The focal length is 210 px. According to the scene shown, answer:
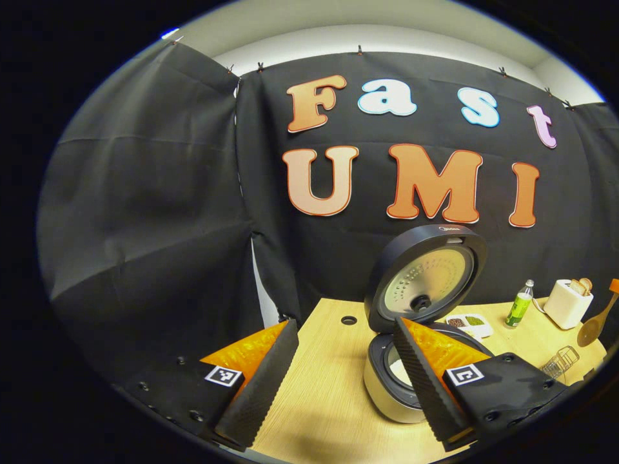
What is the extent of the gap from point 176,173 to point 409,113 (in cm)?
88.1

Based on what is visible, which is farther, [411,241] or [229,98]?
[229,98]

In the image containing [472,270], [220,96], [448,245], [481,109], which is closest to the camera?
[448,245]

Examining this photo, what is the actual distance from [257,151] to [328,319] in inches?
34.95

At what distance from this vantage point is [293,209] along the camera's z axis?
3.004 feet

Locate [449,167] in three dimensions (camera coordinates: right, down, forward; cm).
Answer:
(48.6, -27.1, 57.8)

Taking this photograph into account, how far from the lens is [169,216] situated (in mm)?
569

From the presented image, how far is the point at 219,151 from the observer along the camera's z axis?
0.79m

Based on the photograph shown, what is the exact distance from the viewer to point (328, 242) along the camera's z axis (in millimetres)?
864

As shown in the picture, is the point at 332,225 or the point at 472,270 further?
the point at 332,225

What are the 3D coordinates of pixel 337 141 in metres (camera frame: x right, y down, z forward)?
(0.098, -0.404, 0.732)

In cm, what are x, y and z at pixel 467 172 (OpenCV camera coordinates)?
(55.8, -25.4, 55.2)

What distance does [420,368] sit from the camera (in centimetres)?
7.1

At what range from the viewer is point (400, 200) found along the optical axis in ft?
2.22

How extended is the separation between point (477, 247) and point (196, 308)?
85.6 centimetres

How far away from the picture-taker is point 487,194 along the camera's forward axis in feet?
1.77

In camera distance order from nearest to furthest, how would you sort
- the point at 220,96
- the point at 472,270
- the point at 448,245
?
the point at 448,245 → the point at 472,270 → the point at 220,96

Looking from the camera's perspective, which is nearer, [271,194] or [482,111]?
[482,111]

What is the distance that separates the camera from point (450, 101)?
511 mm

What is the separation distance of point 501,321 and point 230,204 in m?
1.23

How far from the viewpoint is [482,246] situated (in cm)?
24.0

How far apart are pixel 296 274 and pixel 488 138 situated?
3.814 ft

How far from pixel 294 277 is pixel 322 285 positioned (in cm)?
19.4
